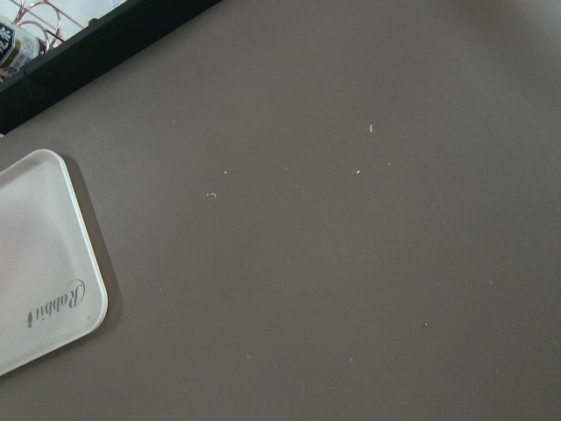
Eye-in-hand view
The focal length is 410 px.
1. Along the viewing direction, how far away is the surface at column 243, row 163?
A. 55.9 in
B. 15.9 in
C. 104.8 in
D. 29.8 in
B
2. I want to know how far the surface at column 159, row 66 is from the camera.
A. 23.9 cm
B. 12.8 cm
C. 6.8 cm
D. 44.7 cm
D
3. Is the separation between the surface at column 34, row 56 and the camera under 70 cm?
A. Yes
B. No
A
